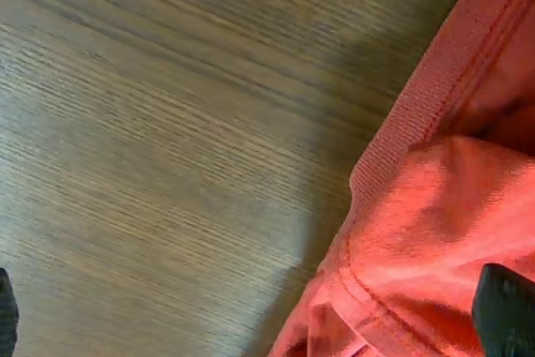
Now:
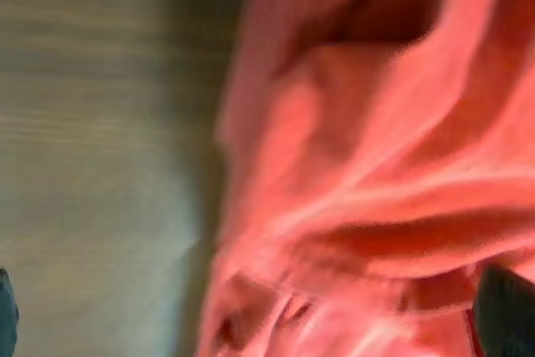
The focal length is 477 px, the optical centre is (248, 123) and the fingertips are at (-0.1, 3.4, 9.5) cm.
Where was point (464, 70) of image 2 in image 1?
out of view
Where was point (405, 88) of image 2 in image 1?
[531, 197]
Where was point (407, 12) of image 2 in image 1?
out of view
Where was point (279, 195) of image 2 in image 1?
[382, 249]
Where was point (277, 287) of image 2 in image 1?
[354, 330]
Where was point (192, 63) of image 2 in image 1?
[350, 116]
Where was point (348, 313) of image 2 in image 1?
out of view
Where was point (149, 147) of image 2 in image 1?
[290, 169]
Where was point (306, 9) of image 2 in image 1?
[459, 101]
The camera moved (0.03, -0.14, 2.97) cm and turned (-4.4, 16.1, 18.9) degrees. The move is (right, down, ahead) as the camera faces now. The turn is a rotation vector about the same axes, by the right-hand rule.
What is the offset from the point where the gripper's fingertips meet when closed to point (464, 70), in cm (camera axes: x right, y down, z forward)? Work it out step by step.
Same point in image 1: out of view, so can't triangulate
Estimated depth ≈ 16.0 cm
Right of the camera = (x - centre x) × depth / focal length = (464 - 248) × 16.0 / 477 = 7.2 cm
Down from the camera = (y - centre y) × depth / focal length = (70 - 123) × 16.0 / 477 = -1.8 cm
From the fingertips = (right, down, depth) - fingertips = (7.2, -1.8, 16.0) - (-0.1, 3.4, 9.5) = (7.3, -5.2, 6.5) cm
Is that point where the fingertips would close? no
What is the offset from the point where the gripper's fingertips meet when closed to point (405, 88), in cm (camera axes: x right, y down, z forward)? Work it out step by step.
Same point in image 1: (531, 197)
Lens distortion: small, but the shift is too small to rely on once the turn is undone
Estimated depth ≈ 14.1 cm
Right of the camera = (x - centre x) × depth / focal length = (405 - 248) × 14.1 / 477 = 4.6 cm
Down from the camera = (y - centre y) × depth / focal length = (88 - 123) × 14.1 / 477 = -1.0 cm
From the fingertips = (right, down, depth) - fingertips = (4.6, -1.0, 14.1) - (-0.1, 3.4, 9.5) = (4.7, -4.4, 4.6) cm
Is that point where the fingertips would close? no
